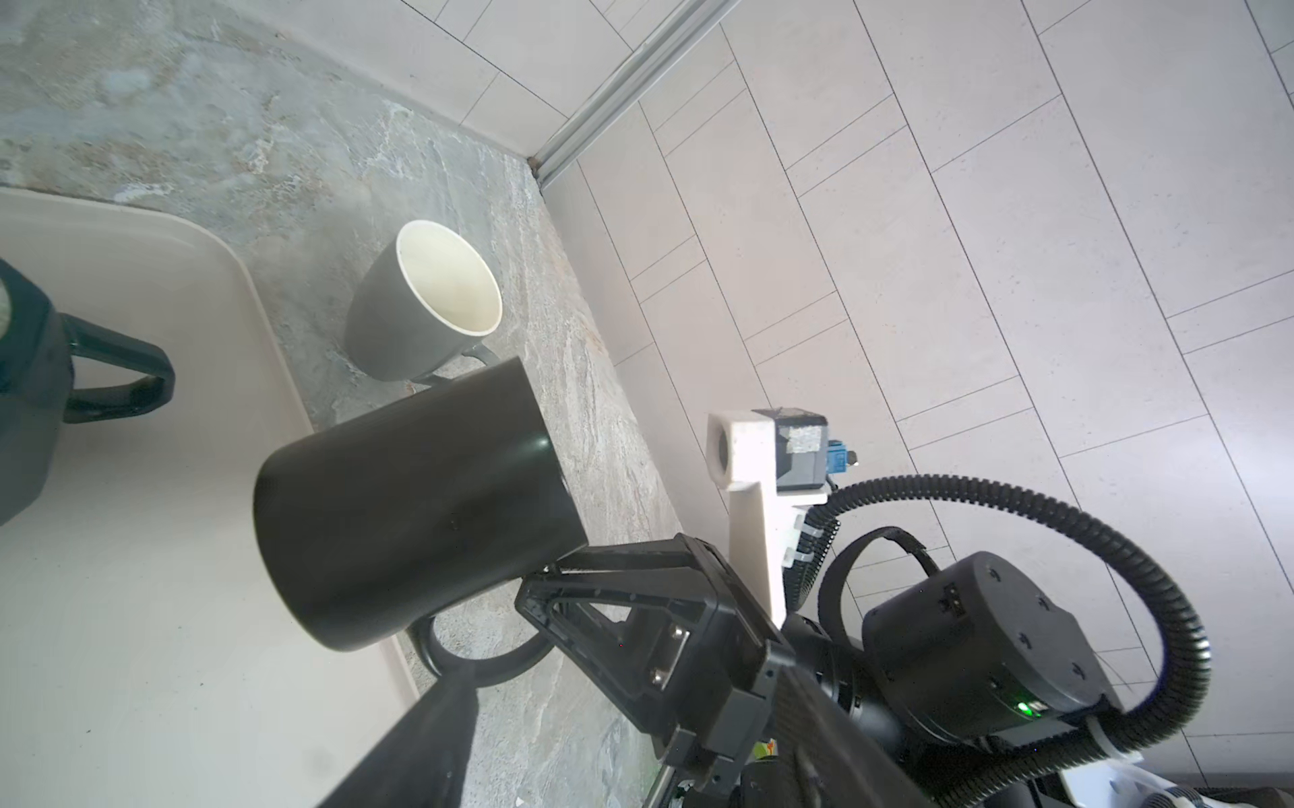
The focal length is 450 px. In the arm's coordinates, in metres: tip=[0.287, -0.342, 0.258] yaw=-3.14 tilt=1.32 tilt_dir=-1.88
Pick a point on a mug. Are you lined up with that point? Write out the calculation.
Mug: pixel (415, 312)
Spot straight below the gripper: (227, 763)
Gap right in the image: about -0.031 m (measured parallel to the ground, though from here the point appears right of the landing spot)
Gap up in the image: about 0.215 m
Image right, in the arm's axes = (cos(yaw), sin(yaw)) = (cos(-3.14), sin(-3.14)) = (-1.000, -0.002)
Image up, in the arm's axes = (-sin(yaw), cos(yaw)) = (0.002, -1.000)
Move = gap right * image right + gap up * image up = -0.031 * (-1.000, -0.002) + 0.215 * (0.002, -1.000) = (0.031, -0.215) m
Target = tip + move = (0.287, -0.342) + (0.031, -0.215) = (0.318, -0.557) m
Length of the move = sqrt(0.031^2 + (-0.215)^2) = 0.217 m
Lined up (within 0.02 m)? 0.217 >= 0.02, so no
